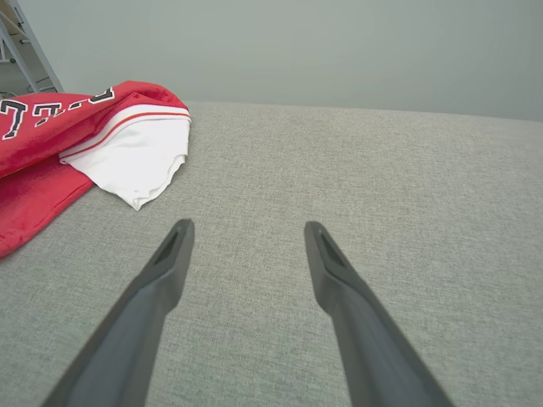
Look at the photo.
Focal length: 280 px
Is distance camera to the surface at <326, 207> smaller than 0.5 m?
yes
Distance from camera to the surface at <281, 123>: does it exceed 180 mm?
yes
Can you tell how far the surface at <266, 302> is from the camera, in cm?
18.0 cm
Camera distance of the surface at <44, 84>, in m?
1.353 m
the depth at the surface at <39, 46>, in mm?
610 mm
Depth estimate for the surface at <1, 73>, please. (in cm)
156.7 cm
